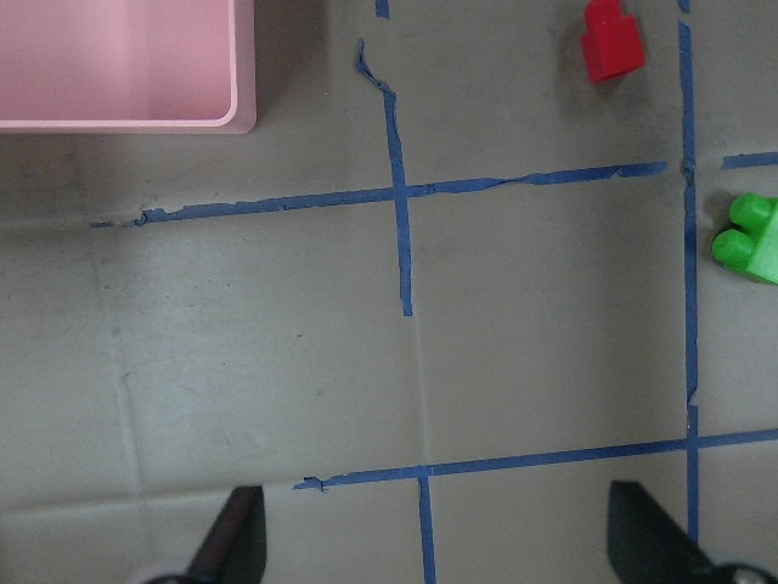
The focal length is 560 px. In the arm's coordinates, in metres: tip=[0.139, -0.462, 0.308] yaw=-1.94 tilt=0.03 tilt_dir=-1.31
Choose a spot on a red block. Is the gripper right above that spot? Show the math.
Red block: pixel (612, 43)
Where the gripper would land: (400, 332)
Offset right in the picture ~ 0.160 m
Offset up in the picture ~ 0.218 m
Picture right, in the arm's axes = (cos(yaw), sin(yaw)) = (cos(-1.94), sin(-1.94)) = (-0.361, -0.933)
Picture up, in the arm's axes = (-sin(yaw), cos(yaw)) = (0.933, -0.361)
Move = offset right * picture right + offset up * picture up = 0.160 * (-0.361, -0.933) + 0.218 * (0.933, -0.361) = (0.146, -0.228) m
Goal = tip + move = (0.139, -0.462) + (0.146, -0.228) = (0.285, -0.690) m
Distance to move = sqrt(0.146**2 + (-0.228)**2) = 0.271 m
Lined up (within 0.02 m)? 0.271 >= 0.02, so no
